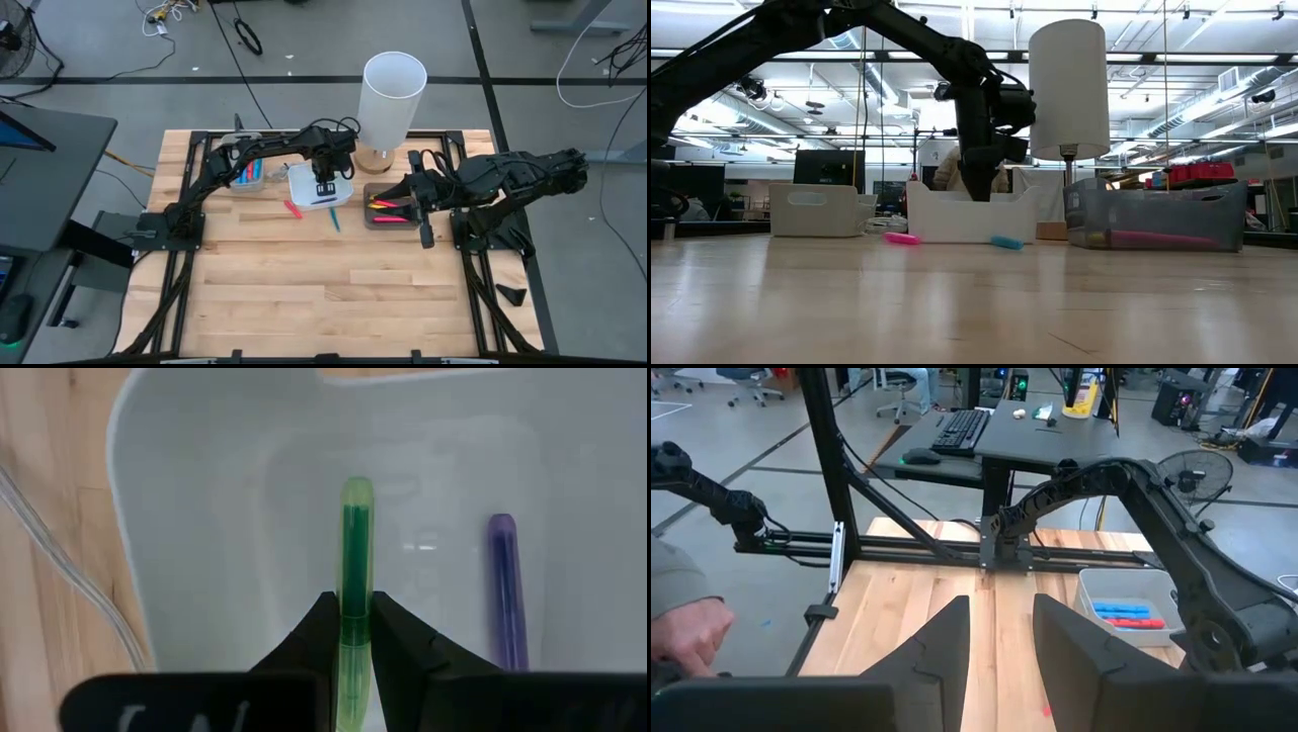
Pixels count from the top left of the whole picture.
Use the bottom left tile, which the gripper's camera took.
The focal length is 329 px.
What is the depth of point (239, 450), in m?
0.134
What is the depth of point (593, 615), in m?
0.148
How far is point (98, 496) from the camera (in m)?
0.145
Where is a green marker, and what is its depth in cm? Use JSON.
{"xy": [356, 541], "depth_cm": 9.9}
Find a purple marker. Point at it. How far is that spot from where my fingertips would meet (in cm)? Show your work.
Where the fingertips would meet: at (356, 610), depth ≈ 11.0 cm
Purple marker: at (505, 590), depth ≈ 14.0 cm
Ahead = object depth - fingertip depth = 14.0 - 11.0 = 3.0 cm
Right of the fingertips ≈ 6.7 cm
Down from the fingertips ≈ -0.3 cm
Distance = √(ahead² + right² + down²) = √(3.0² + 6.7² + (-0.3)²) = 7.3 cm
